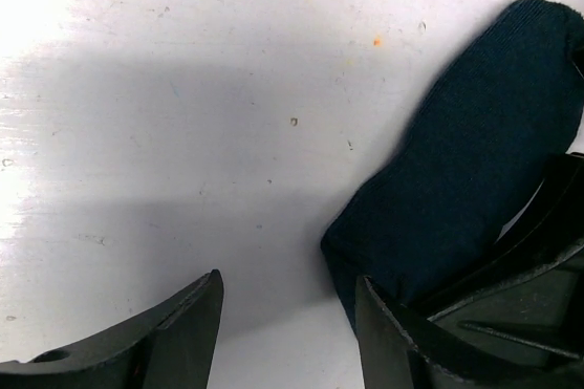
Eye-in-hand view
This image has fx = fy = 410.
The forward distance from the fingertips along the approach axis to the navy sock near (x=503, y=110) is seventy-one millimetres.
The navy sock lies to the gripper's right.
